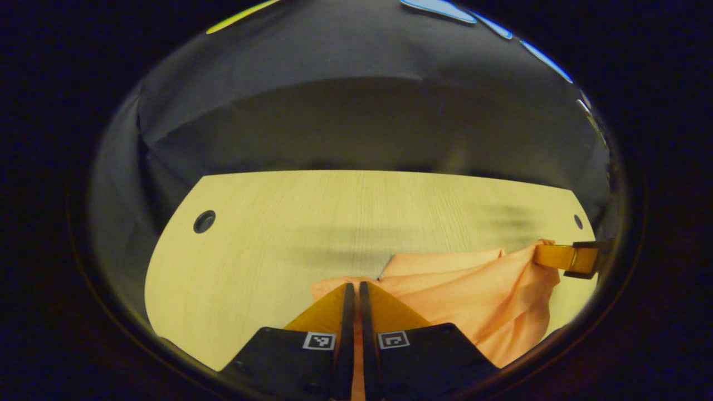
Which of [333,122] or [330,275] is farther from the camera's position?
[333,122]

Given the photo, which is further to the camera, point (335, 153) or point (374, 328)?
point (335, 153)

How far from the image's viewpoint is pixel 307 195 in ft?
1.144

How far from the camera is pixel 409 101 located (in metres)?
0.231

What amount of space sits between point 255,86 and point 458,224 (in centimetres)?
46.2

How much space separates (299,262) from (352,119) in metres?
0.274

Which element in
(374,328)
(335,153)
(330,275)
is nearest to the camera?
(374,328)

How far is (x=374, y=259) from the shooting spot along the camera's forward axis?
9.61 inches

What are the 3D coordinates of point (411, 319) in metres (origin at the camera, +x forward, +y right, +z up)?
(0.079, 0.032, -0.077)

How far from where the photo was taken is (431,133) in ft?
0.911

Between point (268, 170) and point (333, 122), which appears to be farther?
point (268, 170)

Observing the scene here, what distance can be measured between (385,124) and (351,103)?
0.231 feet

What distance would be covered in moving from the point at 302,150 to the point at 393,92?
20.9cm

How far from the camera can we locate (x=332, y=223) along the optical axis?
296 mm

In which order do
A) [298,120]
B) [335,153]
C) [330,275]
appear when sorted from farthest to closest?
[335,153] → [298,120] → [330,275]

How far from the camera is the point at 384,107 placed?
24.7 cm

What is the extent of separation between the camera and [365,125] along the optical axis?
27.9cm

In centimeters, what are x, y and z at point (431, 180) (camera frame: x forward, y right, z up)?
(36.3, 16.4, 5.9)

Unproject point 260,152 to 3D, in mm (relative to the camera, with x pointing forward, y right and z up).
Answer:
(327, -207, 127)

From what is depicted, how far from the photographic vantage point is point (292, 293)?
0.680 ft

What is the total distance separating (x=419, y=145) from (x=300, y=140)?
8.86 inches

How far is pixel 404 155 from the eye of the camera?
1.080ft

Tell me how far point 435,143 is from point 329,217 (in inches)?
9.90
